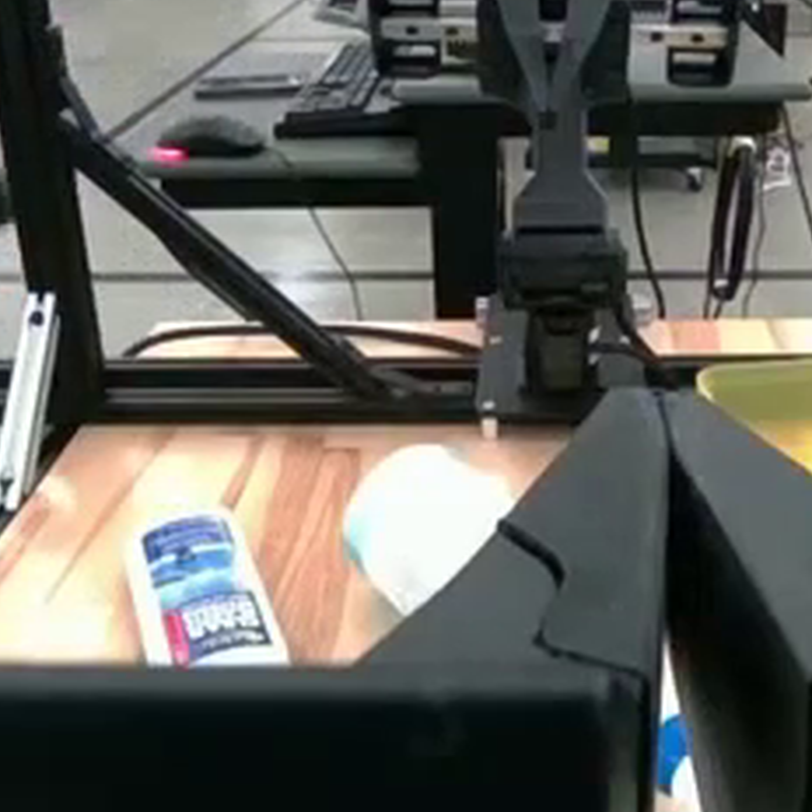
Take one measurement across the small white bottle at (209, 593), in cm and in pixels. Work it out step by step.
Physical size ≈ 6.8 cm
Endpoints: (134, 610), (261, 582)
Apparent size = √((261 - 134)² + (610 - 582)²) = 130 px
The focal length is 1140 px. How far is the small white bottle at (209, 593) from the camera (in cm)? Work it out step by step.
Depth = focal length × physical size / apparent size = 1140 × 6.8 / 130 = 59.6 cm
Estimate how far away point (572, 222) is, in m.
0.80
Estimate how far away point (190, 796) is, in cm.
3.6
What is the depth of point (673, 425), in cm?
9.7
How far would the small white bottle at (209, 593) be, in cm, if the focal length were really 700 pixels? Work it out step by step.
Depth = focal length × physical size / apparent size = 700 × 6.8 / 130 = 36.6 cm
